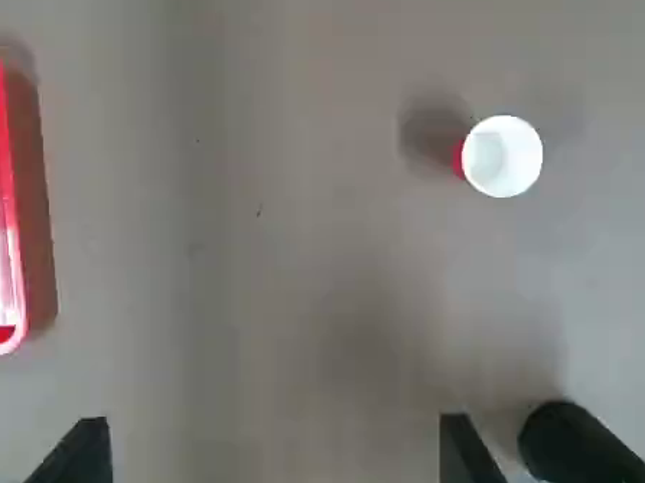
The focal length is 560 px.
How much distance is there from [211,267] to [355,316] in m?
0.167

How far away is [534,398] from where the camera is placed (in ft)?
2.072

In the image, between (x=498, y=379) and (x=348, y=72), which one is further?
(x=498, y=379)

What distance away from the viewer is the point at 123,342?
0.622 m

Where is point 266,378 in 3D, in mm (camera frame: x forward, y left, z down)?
(627, 63, 153)

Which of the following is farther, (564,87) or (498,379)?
(498,379)

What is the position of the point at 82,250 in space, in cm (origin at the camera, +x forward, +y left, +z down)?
(61.1, 26.5, 0.9)

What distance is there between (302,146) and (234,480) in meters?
0.386

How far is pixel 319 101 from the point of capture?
59.2 cm

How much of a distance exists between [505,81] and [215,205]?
33.7 centimetres

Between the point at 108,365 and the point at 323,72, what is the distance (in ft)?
1.318

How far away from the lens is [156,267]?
61.2cm

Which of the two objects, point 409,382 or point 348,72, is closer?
point 348,72

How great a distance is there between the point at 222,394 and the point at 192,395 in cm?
3.4

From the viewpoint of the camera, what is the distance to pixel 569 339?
62.4cm

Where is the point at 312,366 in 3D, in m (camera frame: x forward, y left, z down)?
(0.626, 0.011, 0.139)

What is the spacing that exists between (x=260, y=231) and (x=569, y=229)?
1.099 ft

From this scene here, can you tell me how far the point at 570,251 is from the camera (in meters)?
0.612

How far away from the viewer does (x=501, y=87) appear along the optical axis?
23.26 inches

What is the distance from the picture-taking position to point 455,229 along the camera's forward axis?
60.9 cm

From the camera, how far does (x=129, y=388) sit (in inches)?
24.75
